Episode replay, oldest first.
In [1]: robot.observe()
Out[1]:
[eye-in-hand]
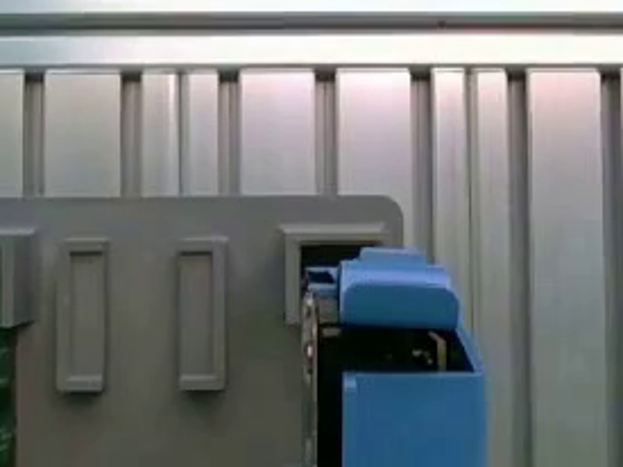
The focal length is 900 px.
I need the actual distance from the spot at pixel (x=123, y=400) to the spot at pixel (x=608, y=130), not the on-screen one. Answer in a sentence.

The distance separating the spot at pixel (x=123, y=400) and the spot at pixel (x=608, y=130) is roughly 22.8 centimeters.

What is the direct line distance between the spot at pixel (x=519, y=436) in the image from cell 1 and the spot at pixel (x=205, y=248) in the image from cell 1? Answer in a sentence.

Going straight from the spot at pixel (x=519, y=436) in the image from cell 1 to the spot at pixel (x=205, y=248) in the image from cell 1 covers 15.0 centimeters.

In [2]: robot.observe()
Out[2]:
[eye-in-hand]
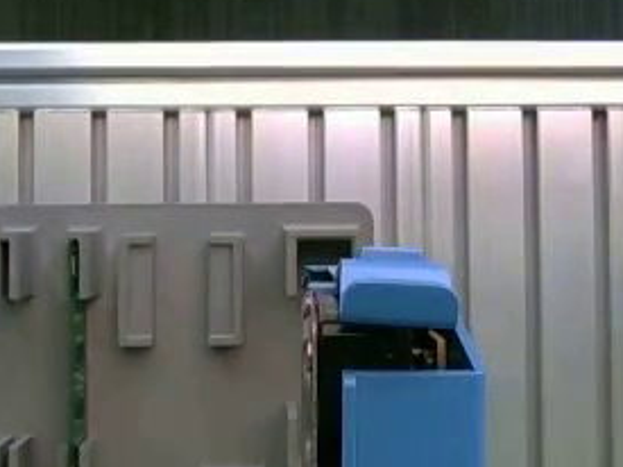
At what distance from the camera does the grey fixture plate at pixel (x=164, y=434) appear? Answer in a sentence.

From the lens, the grey fixture plate at pixel (x=164, y=434) is about 48.4 centimeters away.

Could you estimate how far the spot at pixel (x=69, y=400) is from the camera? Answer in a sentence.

In this image, the depth of the spot at pixel (x=69, y=400) is roughly 47.6 centimeters.

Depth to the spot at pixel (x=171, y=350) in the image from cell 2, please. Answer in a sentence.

From where the picture was taken, the spot at pixel (x=171, y=350) in the image from cell 2 is about 48.2 centimeters away.

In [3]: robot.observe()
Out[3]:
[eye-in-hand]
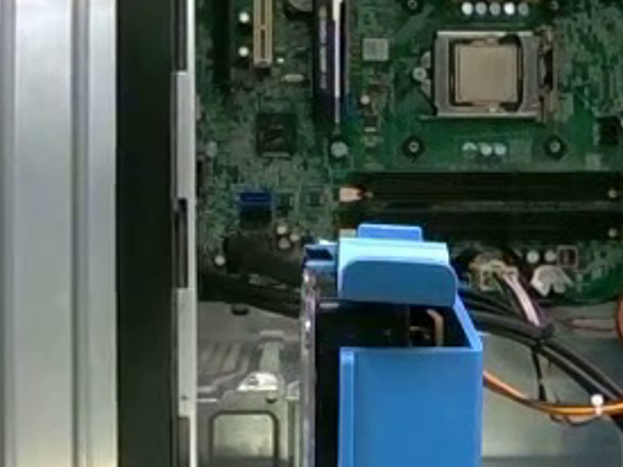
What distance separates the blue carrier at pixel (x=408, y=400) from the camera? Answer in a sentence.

The blue carrier at pixel (x=408, y=400) is at a depth of 12.4 centimeters.

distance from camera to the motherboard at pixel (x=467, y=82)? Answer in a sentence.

The motherboard at pixel (x=467, y=82) is at a depth of 46.3 centimeters.

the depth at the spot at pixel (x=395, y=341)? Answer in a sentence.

The spot at pixel (x=395, y=341) is at a depth of 13.1 centimeters.

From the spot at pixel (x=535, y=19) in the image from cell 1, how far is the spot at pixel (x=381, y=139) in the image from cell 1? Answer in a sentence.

A string stretched from the spot at pixel (x=535, y=19) in the image from cell 1 to the spot at pixel (x=381, y=139) in the image from cell 1 would measure 8.3 centimeters.

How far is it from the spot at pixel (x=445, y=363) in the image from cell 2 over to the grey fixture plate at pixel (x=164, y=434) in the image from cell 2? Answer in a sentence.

Between the spot at pixel (x=445, y=363) in the image from cell 2 and the grey fixture plate at pixel (x=164, y=434) in the image from cell 2, the distance is 38.1 centimeters.

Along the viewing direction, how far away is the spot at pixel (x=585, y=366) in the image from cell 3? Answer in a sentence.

The spot at pixel (x=585, y=366) in the image from cell 3 has a depth from the camera of 40.4 centimeters.

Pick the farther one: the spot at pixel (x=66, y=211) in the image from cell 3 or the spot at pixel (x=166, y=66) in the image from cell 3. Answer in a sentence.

Between the spot at pixel (x=166, y=66) in the image from cell 3 and the spot at pixel (x=66, y=211) in the image from cell 3, the one that lies farther from the camera is the spot at pixel (x=66, y=211) in the image from cell 3.

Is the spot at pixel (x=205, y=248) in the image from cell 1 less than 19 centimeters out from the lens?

No.

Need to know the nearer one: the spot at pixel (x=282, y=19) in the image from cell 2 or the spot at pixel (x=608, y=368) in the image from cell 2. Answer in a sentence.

Comparing the spot at pixel (x=282, y=19) in the image from cell 2 with the spot at pixel (x=608, y=368) in the image from cell 2, the nearer to the camera is the spot at pixel (x=608, y=368) in the image from cell 2.

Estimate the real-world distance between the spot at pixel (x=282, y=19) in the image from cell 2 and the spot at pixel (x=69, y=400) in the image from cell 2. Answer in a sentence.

The distance from the spot at pixel (x=282, y=19) in the image from cell 2 to the spot at pixel (x=69, y=400) in the image from cell 2 is 94.0 centimeters.

